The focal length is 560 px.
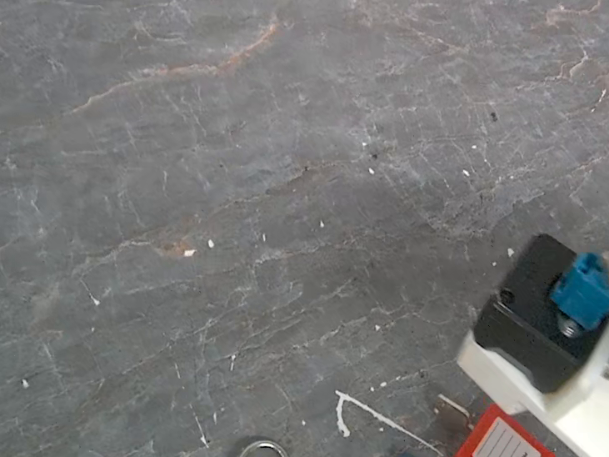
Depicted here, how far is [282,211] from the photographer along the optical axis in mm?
390

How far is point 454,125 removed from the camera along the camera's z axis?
438 millimetres

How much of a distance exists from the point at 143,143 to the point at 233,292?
127 mm

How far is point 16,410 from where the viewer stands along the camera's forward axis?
31.9cm

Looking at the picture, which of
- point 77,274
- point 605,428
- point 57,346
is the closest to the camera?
point 605,428

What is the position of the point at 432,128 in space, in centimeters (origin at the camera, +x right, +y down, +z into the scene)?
(10.3, -7.3, 43.5)

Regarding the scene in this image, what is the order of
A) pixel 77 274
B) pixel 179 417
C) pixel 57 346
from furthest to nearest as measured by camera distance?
pixel 77 274
pixel 57 346
pixel 179 417

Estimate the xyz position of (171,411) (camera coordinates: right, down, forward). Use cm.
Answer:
(-7.0, 9.5, 31.8)

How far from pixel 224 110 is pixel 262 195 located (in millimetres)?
78

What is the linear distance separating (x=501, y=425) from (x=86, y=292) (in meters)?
0.252

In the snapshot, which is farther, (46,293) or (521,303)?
(46,293)

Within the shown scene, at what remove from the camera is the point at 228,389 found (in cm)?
32.4

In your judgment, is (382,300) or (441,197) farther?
(441,197)

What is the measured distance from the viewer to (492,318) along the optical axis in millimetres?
156

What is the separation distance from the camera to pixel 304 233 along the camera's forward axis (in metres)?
0.381

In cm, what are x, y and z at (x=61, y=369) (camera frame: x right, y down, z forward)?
(-13.0, 7.4, 33.0)

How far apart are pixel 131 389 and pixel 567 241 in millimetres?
300

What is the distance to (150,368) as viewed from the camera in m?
0.330

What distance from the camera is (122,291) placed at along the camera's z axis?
1.167 feet

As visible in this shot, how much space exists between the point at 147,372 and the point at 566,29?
17.96 inches

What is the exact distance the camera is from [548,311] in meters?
0.150

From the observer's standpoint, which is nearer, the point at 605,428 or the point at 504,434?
the point at 605,428

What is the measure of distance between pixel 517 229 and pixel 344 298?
0.138 meters
